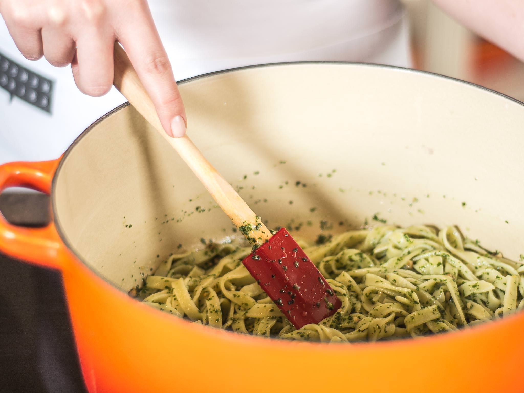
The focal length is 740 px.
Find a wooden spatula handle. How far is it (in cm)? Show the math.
Position in the image: (188, 154)
Edges: (115, 44), (264, 242)
Apparent size = √((264 - 115)² + (242 - 44)²) = 248 px
Actual size ≈ 15.4 cm
Distance from the camera = focal length × actual size / apparent size = 740 × 15.4 / 248 = 46.0 cm
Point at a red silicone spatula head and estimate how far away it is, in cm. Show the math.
Position in the image: (292, 280)
Edges: (261, 246), (324, 318)
Apparent size = √((324 - 261)² + (318 - 246)²) = 96 px
Actual size ≈ 6.2 cm
Distance from the camera = focal length × actual size / apparent size = 740 × 6.2 / 96 = 47.8 cm
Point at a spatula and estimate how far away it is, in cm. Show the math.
Position in the image: (271, 248)
Edges: (116, 45), (323, 317)
Apparent size = √((323 - 116)² + (317 - 45)²) = 342 px
Actual size ≈ 21.9 cm
Distance from the camera = focal length × actual size / apparent size = 740 × 21.9 / 342 = 47.4 cm
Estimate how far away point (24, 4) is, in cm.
42.1
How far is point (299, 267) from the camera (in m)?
0.475
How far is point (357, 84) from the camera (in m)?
0.526
